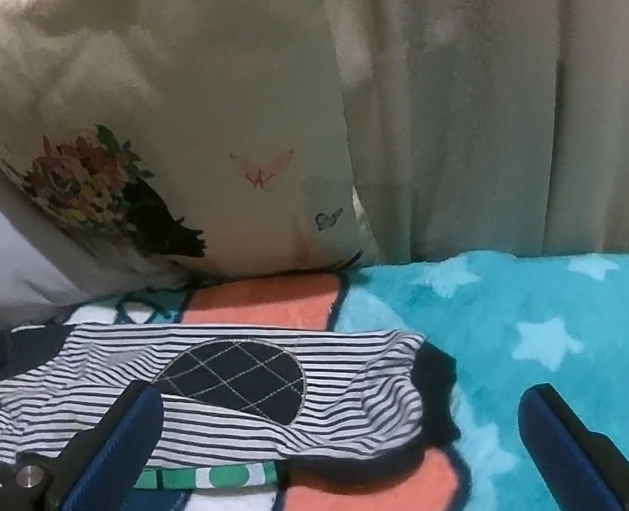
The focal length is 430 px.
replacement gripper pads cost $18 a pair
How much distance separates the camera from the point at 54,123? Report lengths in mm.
I'd estimate 242 millimetres.

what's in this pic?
A black-and-white striped garment lies on a colorful fuzzy blanket, with a printed pillow and a pale curtain behind it and gripper fingers at the bottom.

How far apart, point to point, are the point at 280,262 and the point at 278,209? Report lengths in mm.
Approximately 67 millimetres.

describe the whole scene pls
A striped garment with a dark oval patch and dark cuff is laid out on a soft blanket with turquoise, orange and white areas and pale stars. Behind it are a pillow printed with flowers and butterflies and a light curtain. Two dark gripper fingers with blue pads come in from the bottom left and right.

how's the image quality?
Slightly soft and grainy, with dim, uneven light.

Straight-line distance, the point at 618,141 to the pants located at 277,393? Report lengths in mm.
They're about 360 millimetres apart.

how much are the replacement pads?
$18 a pair

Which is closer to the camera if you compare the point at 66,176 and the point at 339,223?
I'd say the point at 66,176.

